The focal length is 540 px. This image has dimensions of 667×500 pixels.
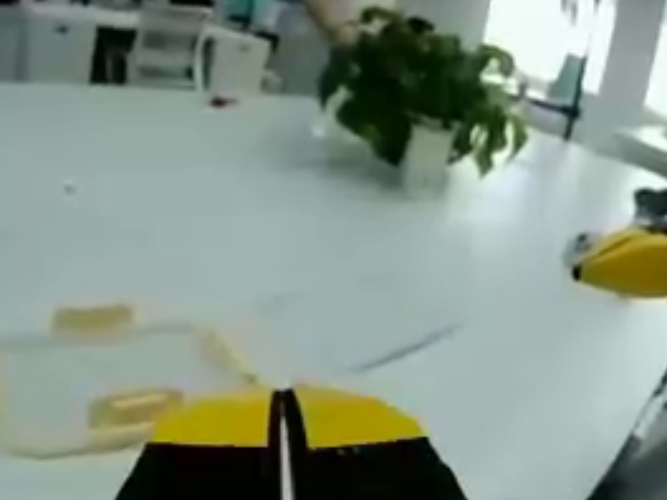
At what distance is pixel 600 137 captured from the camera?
4818 mm

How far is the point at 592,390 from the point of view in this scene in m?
0.459

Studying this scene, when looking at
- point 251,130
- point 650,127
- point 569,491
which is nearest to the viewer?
point 569,491

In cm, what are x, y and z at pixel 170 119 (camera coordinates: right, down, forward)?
(-31.7, -24.7, 98.7)

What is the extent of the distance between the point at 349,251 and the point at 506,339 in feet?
0.700

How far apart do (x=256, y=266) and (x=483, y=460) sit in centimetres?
29.9

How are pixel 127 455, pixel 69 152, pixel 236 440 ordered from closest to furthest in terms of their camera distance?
pixel 236 440
pixel 127 455
pixel 69 152

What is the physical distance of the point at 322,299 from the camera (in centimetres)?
52.1

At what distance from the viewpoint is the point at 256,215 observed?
0.662 meters

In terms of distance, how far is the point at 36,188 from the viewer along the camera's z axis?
56.3 cm

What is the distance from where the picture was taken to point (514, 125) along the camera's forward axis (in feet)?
2.973

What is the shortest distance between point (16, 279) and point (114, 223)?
15.6cm

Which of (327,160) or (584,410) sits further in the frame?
(327,160)

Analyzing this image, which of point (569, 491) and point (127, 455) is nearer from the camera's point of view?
point (127, 455)

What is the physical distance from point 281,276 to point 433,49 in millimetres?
523

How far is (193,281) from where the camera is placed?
0.490m

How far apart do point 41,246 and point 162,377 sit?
0.207 m

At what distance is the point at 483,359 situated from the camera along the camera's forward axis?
0.482 m

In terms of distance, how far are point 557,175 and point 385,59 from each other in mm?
703

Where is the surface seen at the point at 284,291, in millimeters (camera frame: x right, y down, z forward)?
(-46, 40, 514)

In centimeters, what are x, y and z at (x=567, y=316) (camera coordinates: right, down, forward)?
(27.4, 8.9, 59.1)

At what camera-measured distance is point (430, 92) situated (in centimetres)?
83.1

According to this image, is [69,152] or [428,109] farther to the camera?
[428,109]
